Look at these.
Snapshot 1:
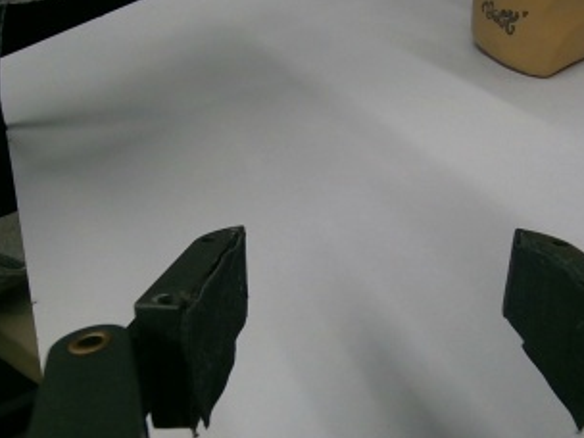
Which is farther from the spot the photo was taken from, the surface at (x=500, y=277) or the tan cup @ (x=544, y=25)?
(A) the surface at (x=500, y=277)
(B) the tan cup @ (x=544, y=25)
B
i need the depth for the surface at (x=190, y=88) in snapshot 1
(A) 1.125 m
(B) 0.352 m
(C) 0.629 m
B
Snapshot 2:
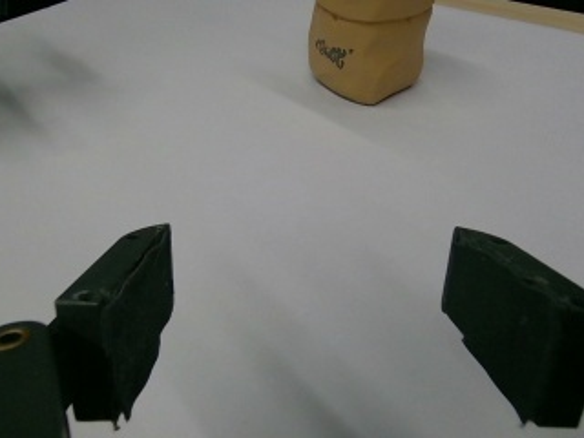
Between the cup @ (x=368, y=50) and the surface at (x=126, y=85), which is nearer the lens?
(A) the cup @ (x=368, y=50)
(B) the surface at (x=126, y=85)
A
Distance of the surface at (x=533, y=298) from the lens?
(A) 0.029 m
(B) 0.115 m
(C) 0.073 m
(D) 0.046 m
C
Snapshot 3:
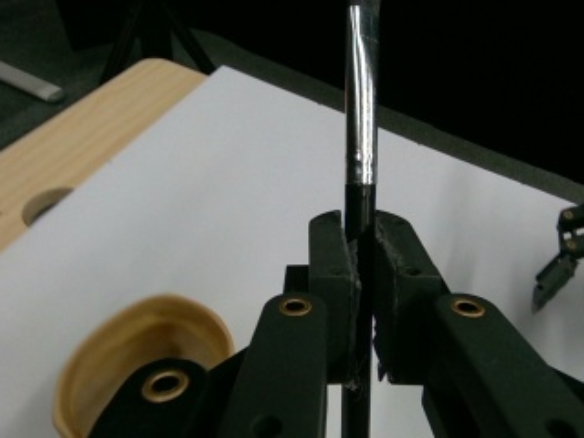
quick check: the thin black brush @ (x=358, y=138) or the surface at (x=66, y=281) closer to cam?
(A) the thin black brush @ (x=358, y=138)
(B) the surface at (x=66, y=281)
A
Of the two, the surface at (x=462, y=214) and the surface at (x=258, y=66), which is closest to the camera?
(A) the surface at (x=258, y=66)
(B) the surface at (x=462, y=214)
B
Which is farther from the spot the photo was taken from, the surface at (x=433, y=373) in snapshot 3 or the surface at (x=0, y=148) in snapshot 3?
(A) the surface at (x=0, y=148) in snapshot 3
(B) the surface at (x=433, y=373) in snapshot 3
A
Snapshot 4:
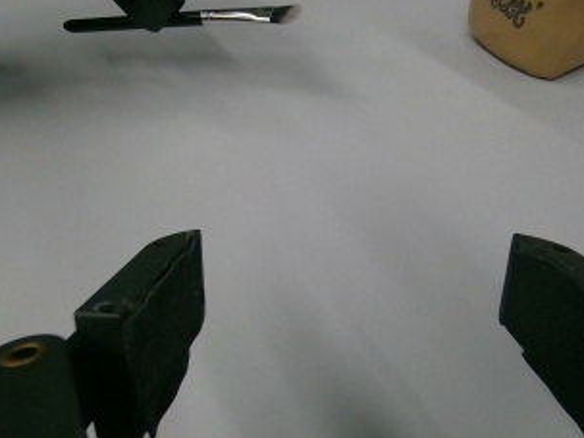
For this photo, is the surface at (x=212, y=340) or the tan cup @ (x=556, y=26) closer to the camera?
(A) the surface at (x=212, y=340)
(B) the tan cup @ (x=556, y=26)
A
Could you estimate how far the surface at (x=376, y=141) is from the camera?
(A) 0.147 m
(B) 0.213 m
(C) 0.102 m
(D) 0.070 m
B
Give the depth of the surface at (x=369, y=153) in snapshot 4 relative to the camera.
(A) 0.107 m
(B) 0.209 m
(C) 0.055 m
B
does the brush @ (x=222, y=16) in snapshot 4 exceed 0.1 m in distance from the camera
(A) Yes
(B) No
A
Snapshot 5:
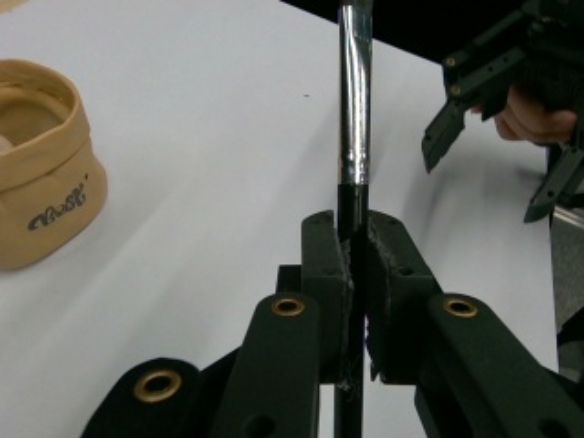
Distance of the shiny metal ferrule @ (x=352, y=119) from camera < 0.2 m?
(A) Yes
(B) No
A
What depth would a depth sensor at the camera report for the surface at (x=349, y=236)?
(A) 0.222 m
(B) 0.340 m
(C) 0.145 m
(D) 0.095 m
D
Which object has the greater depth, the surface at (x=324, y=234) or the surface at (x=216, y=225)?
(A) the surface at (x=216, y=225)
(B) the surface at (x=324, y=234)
A
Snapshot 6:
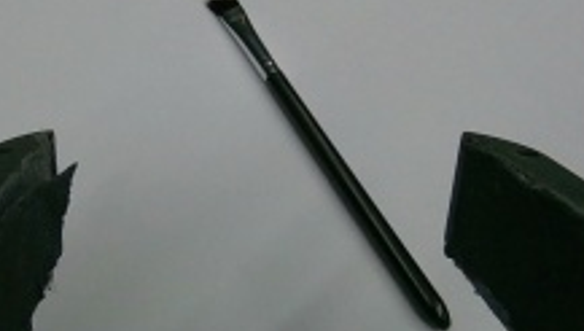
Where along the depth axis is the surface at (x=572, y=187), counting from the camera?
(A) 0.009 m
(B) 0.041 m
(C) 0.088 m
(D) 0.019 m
C
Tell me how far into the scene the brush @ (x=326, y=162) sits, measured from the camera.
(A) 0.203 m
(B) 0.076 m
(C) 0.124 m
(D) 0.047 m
A
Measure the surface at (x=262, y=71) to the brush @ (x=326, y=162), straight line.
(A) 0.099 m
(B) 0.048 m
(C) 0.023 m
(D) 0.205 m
B
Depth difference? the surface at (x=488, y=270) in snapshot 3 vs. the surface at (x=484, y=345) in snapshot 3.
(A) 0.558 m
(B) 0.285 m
B
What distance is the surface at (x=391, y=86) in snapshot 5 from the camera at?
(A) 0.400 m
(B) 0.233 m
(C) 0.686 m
A
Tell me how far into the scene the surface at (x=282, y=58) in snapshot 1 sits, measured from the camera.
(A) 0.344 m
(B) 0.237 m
A
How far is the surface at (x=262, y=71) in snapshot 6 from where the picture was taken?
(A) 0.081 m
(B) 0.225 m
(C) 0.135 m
B
